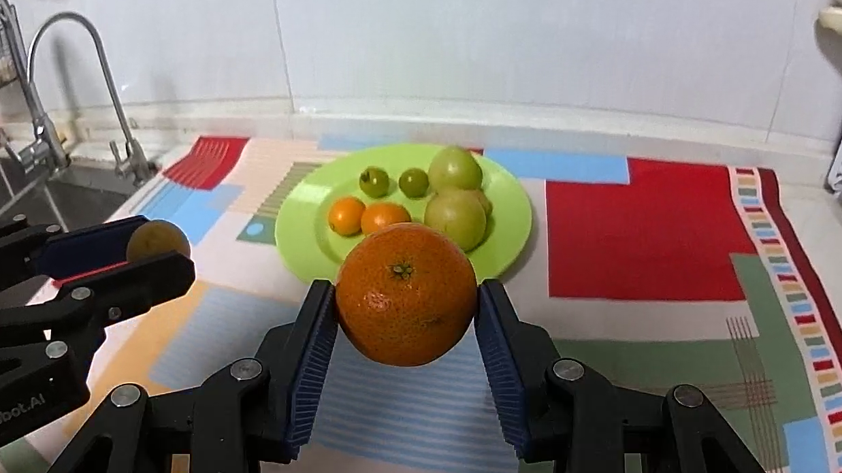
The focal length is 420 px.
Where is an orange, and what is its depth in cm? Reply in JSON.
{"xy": [405, 287], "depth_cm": 10.2}
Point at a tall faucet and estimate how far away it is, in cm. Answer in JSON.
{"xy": [45, 146], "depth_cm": 52.9}
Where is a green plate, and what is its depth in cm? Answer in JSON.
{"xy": [310, 248], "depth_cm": 33.0}
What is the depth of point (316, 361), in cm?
9.0
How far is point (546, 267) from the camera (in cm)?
31.2
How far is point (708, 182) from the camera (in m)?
0.359
